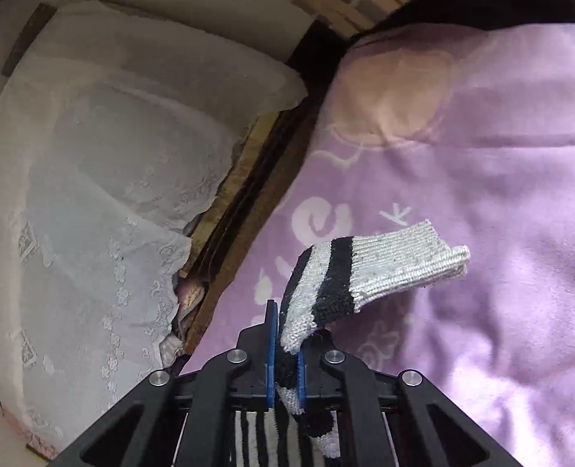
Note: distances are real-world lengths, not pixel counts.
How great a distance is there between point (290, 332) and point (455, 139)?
0.167 meters

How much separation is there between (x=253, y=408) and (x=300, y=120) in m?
0.541

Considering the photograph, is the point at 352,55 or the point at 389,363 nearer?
the point at 389,363

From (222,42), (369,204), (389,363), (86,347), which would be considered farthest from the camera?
(86,347)

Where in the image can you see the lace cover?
(100,191)

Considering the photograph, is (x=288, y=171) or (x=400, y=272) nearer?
(x=400, y=272)

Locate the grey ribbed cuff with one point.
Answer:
[409,264]

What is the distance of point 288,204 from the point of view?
270mm

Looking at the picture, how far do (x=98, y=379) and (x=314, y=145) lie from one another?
0.886m

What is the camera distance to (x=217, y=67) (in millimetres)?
472

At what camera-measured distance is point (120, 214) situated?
17.20 inches

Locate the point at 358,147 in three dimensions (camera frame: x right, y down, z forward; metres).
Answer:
(0.064, -0.078, 0.211)

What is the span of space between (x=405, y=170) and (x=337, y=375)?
0.522ft

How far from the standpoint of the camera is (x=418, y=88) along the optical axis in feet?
0.573

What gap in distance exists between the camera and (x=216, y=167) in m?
0.484

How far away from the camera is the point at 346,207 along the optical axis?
0.704 feet

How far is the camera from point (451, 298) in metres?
0.111

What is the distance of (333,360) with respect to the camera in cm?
7.5

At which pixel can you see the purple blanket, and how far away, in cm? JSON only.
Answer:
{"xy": [487, 171], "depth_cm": 11.5}

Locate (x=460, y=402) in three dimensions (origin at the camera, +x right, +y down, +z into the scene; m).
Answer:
(0.079, 0.075, 0.073)
